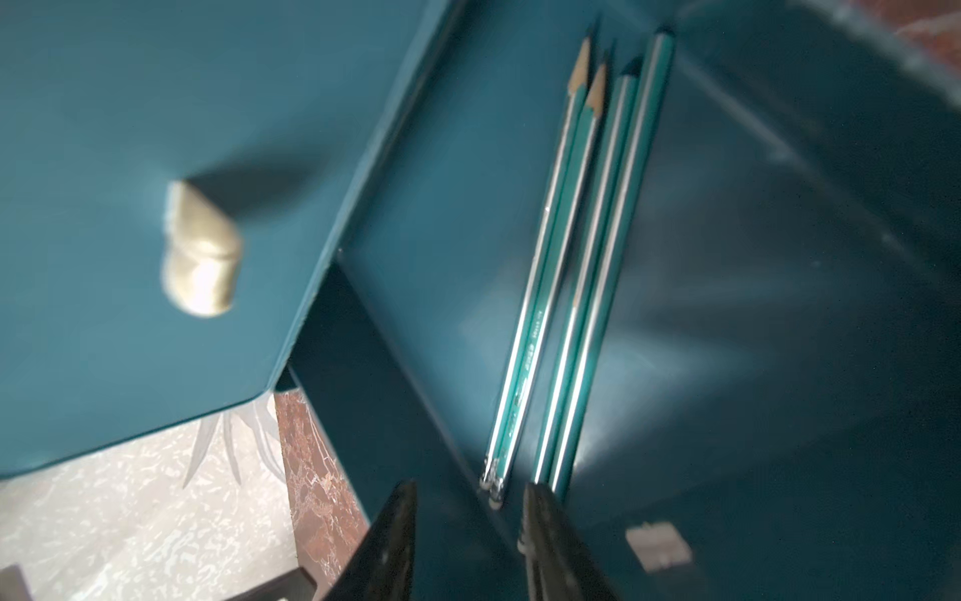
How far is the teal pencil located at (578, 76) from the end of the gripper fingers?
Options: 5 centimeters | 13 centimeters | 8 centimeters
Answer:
13 centimeters
